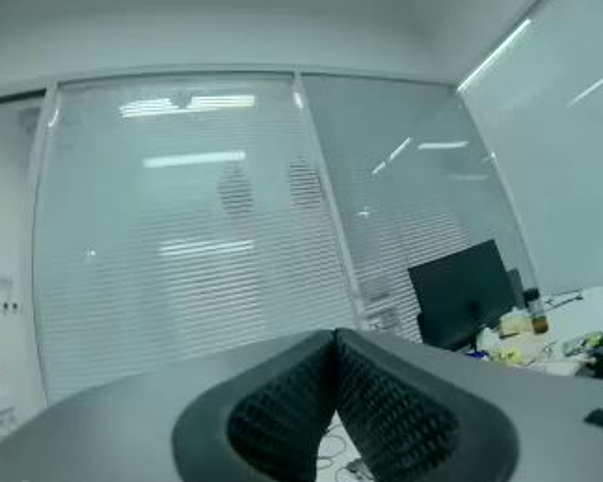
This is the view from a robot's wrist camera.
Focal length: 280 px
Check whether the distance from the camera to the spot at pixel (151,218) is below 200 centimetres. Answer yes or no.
Yes

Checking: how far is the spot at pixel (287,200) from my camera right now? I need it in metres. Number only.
1.335

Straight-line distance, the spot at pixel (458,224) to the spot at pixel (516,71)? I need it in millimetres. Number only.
1211

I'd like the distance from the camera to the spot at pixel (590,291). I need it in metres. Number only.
1.218

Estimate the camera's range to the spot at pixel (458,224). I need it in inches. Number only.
62.4

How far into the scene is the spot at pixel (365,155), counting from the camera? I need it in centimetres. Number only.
150.6

